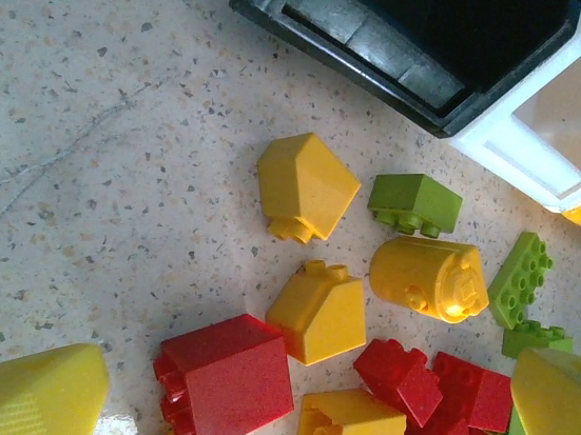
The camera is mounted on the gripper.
If a curtain were drawn across the photo starting from the right edge, would the green lego at 409,203 be hidden before the centre is?
yes
If the green lego at 409,203 and the yellow brick at 317,311 were swept rightward together in the camera's view, which of the green lego at 409,203 or the yellow brick at 317,311 would be at the back, liable to be bumped from behind?
the yellow brick
